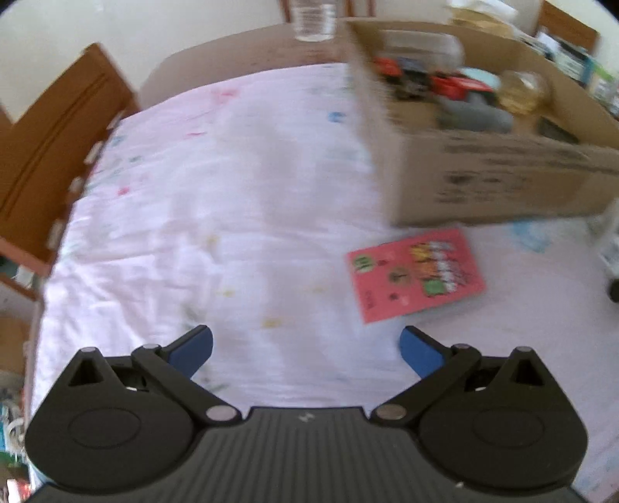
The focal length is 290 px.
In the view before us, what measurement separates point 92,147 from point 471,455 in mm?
544

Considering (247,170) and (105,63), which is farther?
(105,63)

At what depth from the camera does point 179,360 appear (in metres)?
0.10

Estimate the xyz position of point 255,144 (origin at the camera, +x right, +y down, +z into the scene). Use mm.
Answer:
(-44, -102, 236)

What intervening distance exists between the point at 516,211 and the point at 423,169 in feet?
0.30

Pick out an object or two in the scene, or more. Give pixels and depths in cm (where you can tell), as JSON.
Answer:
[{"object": "water bottle", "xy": [313, 19]}, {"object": "red card box", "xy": [417, 274], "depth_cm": 15.4}]

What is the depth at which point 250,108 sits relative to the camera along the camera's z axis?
0.27m

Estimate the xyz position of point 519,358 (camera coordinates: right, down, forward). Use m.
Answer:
(0.072, 0.033, 0.073)

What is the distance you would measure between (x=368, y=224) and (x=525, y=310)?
0.12 meters

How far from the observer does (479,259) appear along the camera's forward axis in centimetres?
16.4

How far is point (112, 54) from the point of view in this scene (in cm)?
83.2

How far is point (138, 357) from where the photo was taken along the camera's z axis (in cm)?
8.1

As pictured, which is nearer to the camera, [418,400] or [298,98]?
[418,400]

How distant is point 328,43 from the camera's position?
360 millimetres

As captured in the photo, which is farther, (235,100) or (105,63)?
(105,63)

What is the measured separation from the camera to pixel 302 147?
22.8 cm

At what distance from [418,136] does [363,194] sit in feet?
0.27

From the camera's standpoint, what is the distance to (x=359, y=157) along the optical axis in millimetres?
216
